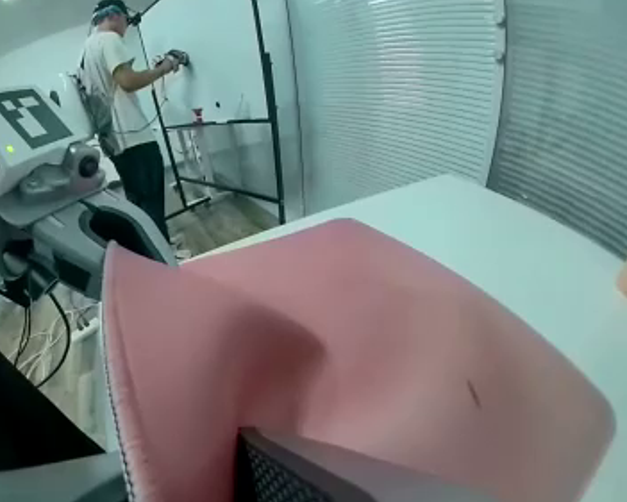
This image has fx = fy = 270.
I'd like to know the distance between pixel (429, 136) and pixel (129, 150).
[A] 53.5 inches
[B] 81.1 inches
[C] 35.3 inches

[A]

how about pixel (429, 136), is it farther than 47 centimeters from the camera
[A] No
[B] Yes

[B]

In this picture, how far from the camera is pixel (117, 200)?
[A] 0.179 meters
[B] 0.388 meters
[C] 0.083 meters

[A]

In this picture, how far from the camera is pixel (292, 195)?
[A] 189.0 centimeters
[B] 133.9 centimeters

[A]

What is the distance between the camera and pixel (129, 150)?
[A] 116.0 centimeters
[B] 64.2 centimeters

[A]

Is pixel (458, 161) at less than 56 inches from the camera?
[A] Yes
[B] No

[A]

